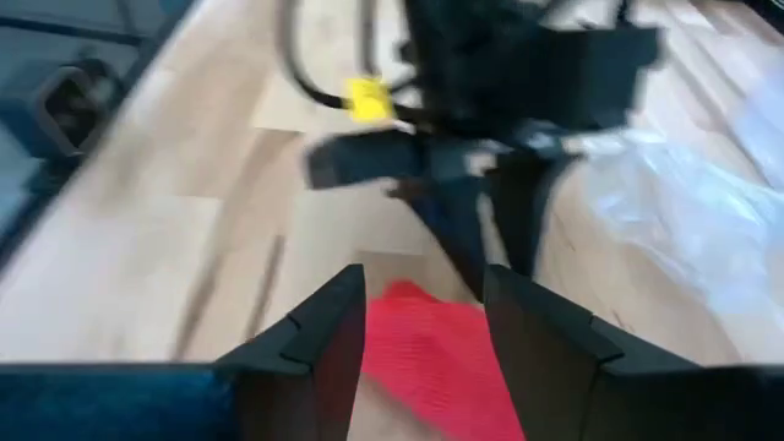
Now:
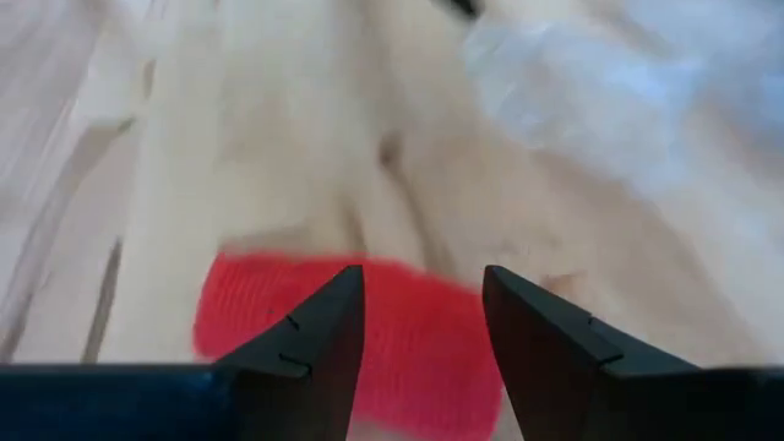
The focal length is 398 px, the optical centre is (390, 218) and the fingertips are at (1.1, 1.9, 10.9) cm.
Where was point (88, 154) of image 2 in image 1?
[265, 154]
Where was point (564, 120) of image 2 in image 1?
[658, 224]
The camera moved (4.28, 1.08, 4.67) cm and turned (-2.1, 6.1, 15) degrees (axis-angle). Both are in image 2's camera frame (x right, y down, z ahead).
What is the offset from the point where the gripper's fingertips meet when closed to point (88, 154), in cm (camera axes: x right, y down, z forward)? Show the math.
Match in image 1: (265, 154)
Lens distortion: small
With the camera's turn undone = (265, 154) rotated by (2.1, -6.1, -15) degrees = (201, 178)
Disparity in x = 201 - 88 = 113 px
Pixels from centre = 201 - 390 = -189 px
Depth = (focal length * move right - pixels from centre * move ahead) / disparity = (398 * 4.28 - (-189) * 4.67) / 113 = (1703.44 - (-882.63)) / 113 = 2586.07 / 113 = 22.9 cm
Right of the camera: about -17.6 cm
Down from the camera: about -3.7 cm
From the fingertips = (right, down, depth) - fingertips = (-17.6, -3.7, 22.9) - (1.1, 1.9, 10.9) = (-18.7, -5.6, 12.0) cm
Between the fingers? no
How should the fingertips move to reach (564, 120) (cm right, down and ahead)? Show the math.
Match in image 1: (658, 224)
Lens distortion: small
With the camera's turn undone = (658, 224) rotated by (2.1, -6.1, -15) degrees = (593, 149)
Disparity in x = 593 - 564 = 29 px
Pixels from centre = 593 - 390 = 203 px
Depth = (focal length * move right - pixels from centre * move ahead) / disparity = (398 * 4.28 - 203 * 4.67) / 29 = (1703.44 - 948.01) / 29 = 755.43 / 29 = 26.0 cm
Right of the camera = (x - centre x) * depth / focal length = (564 - 390) * 26.0 / 398 = 11.4 cm
Down from the camera = (y - centre y) * depth / focal length = (120 - 218) * 26.0 / 398 = -6.4 cm
From the fingertips = (right, down, depth) - fingertips = (11.4, -6.4, 26.0) - (1.1, 1.9, 10.9) = (10.3, -8.3, 15.1) cm
Between the fingers? no
